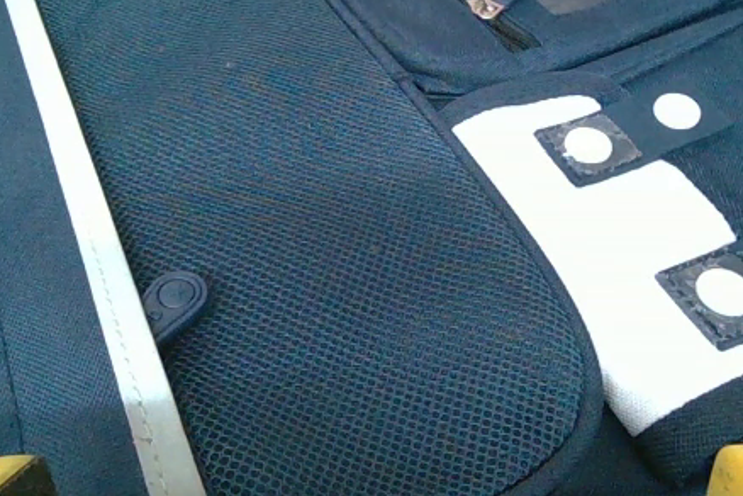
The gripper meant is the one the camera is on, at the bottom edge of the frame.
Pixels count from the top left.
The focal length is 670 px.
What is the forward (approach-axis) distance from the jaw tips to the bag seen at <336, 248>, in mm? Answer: 81 mm.
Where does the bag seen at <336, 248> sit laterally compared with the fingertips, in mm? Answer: Left: 10 mm.
